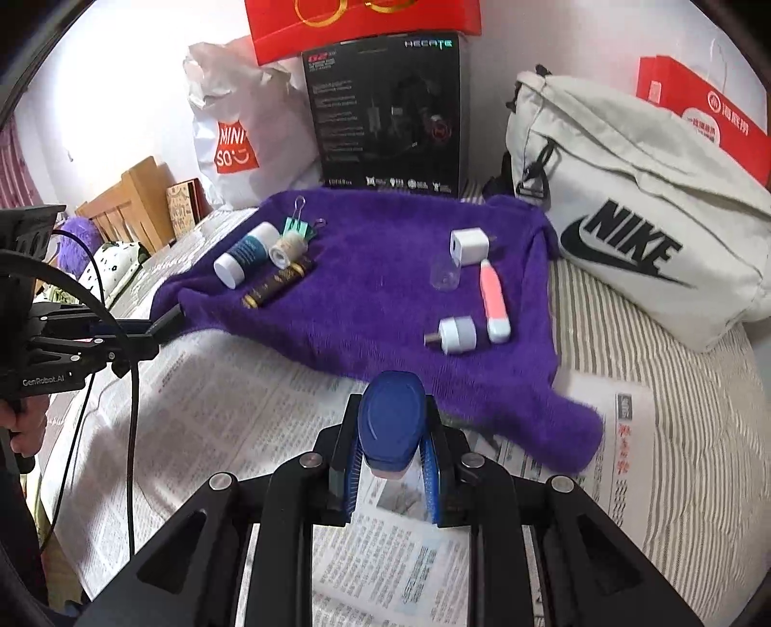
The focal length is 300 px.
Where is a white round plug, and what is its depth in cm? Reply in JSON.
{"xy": [456, 334], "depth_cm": 19.1}
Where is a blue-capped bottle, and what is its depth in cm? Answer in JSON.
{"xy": [392, 422], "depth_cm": 9.4}
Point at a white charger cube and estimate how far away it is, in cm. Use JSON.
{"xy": [469, 246], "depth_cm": 25.2}
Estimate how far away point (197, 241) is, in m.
0.38
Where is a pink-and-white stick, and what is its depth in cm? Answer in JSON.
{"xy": [494, 299], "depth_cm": 22.1}
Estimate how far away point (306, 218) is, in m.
0.35
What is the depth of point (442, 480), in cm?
6.9
